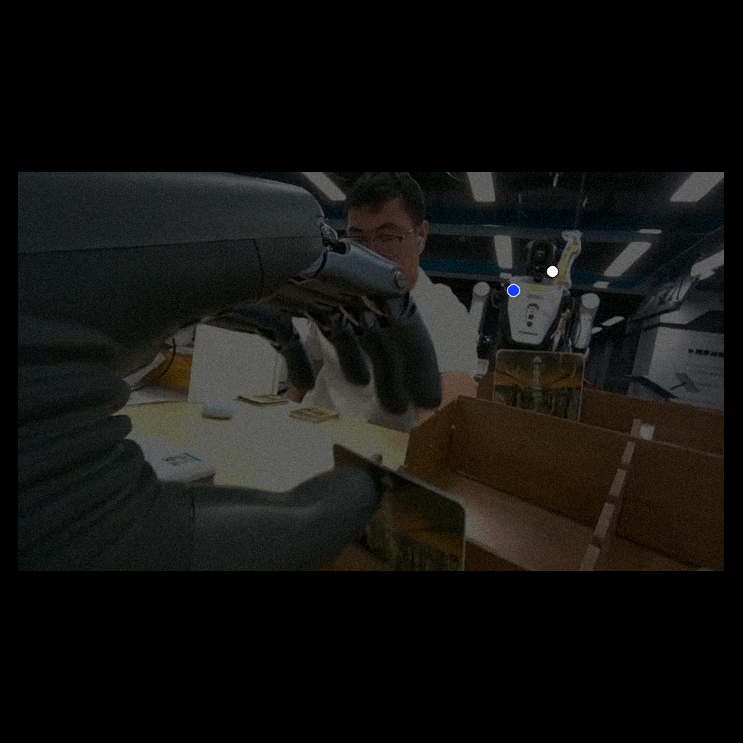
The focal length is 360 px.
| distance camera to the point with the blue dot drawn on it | 1.9 m |
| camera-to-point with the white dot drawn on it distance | 1.9 m |
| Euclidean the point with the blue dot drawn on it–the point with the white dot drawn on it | 0.2 m |
